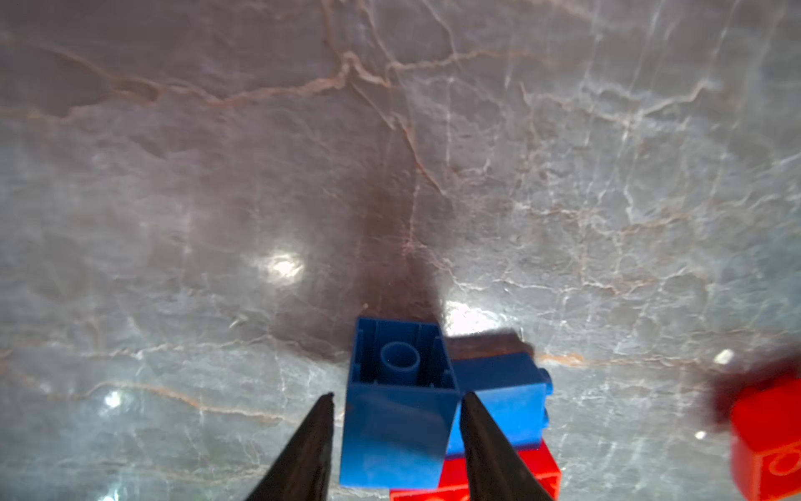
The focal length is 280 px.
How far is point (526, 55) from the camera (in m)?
0.08
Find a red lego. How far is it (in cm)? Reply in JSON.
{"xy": [454, 481], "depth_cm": 10.5}
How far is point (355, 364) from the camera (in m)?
0.09
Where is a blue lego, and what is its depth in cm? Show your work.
Position in the image: (404, 395)
Opposite edges: (346, 401), (455, 410)
Size in the image = √((455 − 346)² + (410 − 401)²) = 109 px
Physical size ≈ 3.2 cm
Distance from the camera = focal length × physical size / size in the image = 280 × 3.2 / 109 = 8.2 cm
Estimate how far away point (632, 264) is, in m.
0.10
